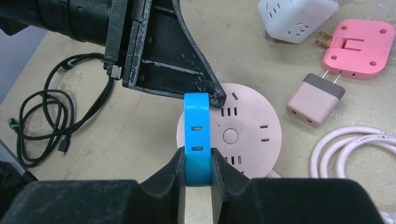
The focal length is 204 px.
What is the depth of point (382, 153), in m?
0.195
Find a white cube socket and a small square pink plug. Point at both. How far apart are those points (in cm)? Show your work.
White cube socket: at (296, 14), depth ≈ 20.8 cm
Small square pink plug: at (315, 99), depth ≈ 20.8 cm
Gap across the image ≈ 9.0 cm
Depth gap = 20.8 − 20.8 = 0.0 cm
Total distance = √(gap across the image² + depth gap²) = √(9.0² + 0.0²) = 9.0 cm
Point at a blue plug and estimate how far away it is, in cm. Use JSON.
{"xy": [196, 135], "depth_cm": 12.4}
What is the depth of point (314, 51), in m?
0.249
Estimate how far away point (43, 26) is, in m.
0.158
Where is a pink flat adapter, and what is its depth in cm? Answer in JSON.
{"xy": [357, 49], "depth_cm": 21.8}
